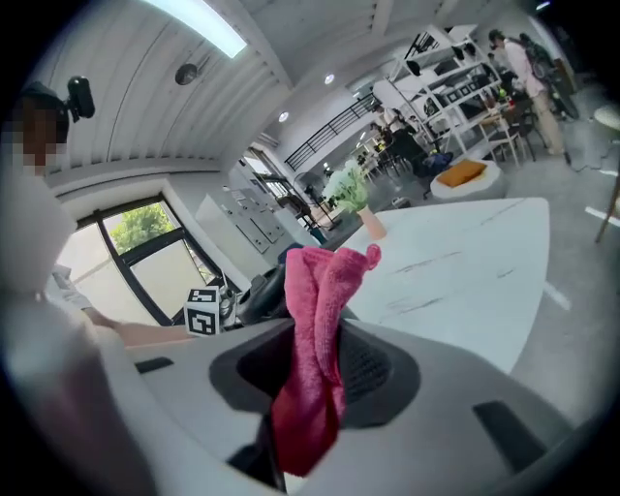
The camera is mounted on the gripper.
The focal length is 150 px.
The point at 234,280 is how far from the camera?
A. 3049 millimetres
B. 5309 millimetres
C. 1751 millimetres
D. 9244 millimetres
C

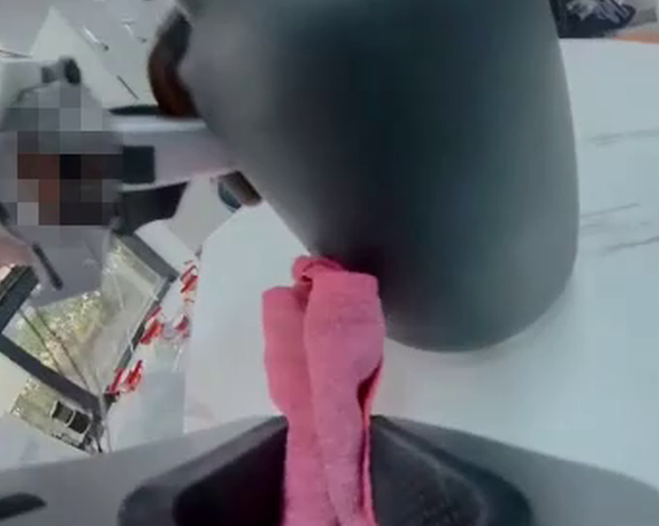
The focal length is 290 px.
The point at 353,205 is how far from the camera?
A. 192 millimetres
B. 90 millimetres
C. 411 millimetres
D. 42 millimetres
B

